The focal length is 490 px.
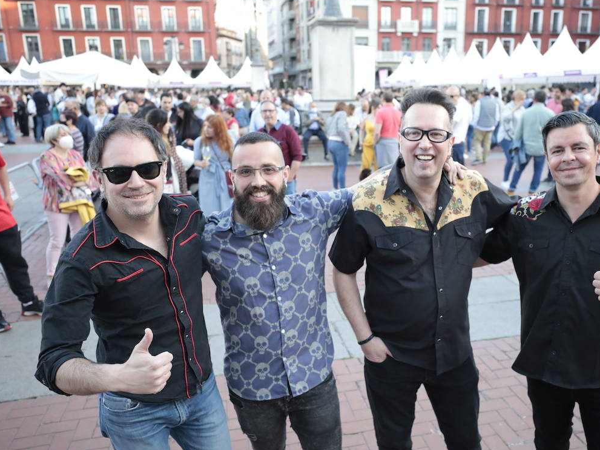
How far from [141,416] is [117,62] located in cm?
1833

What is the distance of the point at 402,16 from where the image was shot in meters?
48.9

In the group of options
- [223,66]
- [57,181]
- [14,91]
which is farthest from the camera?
[223,66]

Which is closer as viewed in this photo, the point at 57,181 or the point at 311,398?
the point at 311,398

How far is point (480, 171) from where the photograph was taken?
11.6 metres

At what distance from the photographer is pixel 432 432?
3.13 meters

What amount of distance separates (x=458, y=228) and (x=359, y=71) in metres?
14.8

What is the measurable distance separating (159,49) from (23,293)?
163 feet

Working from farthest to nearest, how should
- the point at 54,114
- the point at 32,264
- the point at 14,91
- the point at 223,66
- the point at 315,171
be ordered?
the point at 223,66, the point at 14,91, the point at 54,114, the point at 315,171, the point at 32,264

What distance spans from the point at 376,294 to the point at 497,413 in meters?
1.64

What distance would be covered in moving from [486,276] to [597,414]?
364 cm

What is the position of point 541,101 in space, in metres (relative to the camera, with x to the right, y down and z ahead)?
(4.47, -2.29, 8.70)

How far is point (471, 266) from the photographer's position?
90.9 inches

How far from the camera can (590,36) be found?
50.4 metres

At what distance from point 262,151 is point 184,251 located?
53cm

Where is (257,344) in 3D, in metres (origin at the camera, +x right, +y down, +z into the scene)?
(-0.18, 0.51, 2.14)

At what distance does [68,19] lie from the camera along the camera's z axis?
48358 millimetres

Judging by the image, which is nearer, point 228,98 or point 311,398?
point 311,398

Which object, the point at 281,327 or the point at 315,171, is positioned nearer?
the point at 281,327

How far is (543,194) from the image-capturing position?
2.31 metres

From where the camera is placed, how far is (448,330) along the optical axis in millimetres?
2198

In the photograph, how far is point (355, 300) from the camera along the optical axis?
7.73 ft

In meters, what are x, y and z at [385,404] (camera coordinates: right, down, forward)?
(0.41, 0.86, 2.33)
